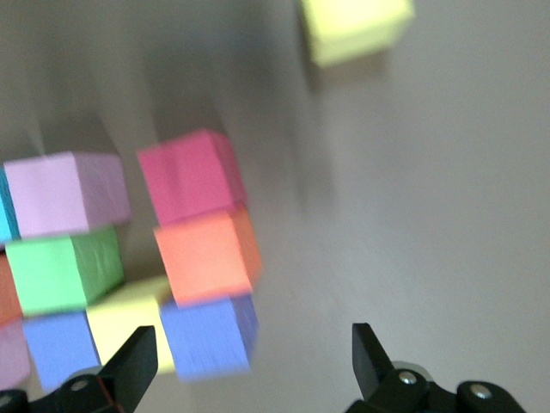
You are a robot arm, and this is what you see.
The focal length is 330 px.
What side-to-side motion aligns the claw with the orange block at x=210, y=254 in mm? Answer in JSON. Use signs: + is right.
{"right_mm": -37}
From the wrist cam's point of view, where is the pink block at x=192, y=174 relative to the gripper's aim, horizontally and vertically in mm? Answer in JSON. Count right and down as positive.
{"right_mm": -50, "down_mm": -75}
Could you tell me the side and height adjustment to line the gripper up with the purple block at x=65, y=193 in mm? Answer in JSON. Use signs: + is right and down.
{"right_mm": -150, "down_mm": -60}
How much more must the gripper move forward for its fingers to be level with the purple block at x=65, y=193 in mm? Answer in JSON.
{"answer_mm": 97}
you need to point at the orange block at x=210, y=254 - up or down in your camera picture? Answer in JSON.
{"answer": "up"}
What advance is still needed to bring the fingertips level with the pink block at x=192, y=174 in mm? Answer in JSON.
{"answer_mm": 86}
